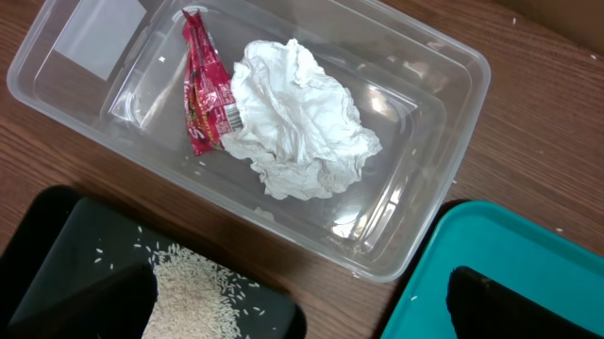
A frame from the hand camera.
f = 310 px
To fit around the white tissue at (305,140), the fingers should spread 114 mm.
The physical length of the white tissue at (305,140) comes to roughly 164 mm.
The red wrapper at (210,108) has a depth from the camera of 297 mm.
